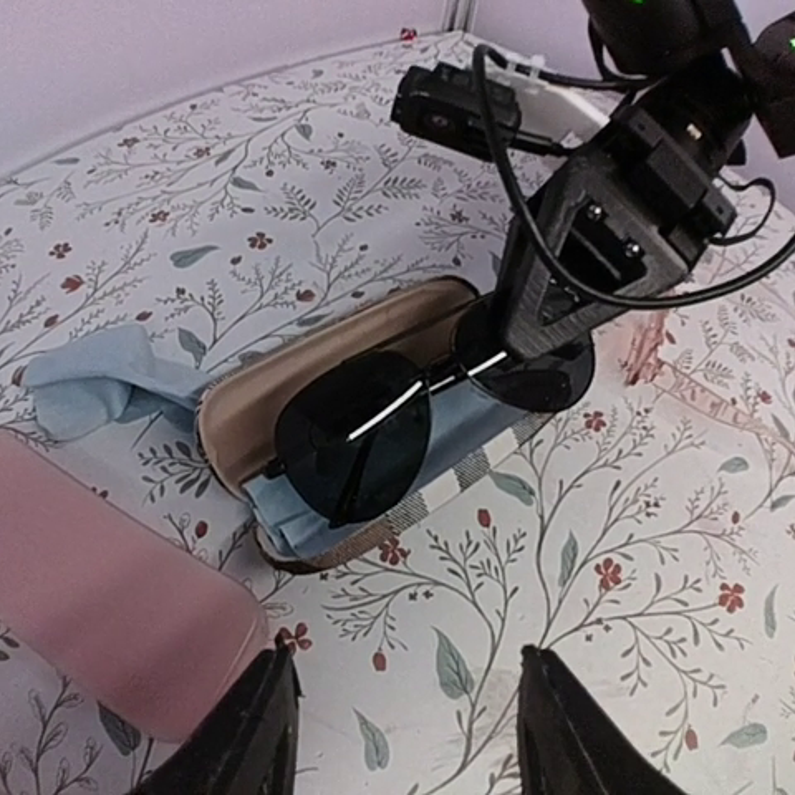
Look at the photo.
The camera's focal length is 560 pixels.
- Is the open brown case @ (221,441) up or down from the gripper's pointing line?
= down
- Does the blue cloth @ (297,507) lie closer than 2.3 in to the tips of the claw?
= no
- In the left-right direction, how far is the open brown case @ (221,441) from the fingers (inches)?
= left 3.1
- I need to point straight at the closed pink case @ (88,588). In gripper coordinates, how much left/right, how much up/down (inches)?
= left 4.8, down 2.4
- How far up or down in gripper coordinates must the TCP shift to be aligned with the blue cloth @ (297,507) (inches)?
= down 1.6
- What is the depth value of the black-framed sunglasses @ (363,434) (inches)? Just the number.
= 7.7
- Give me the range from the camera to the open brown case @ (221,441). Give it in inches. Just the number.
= 9.0
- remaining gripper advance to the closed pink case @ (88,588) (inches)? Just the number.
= 2.8
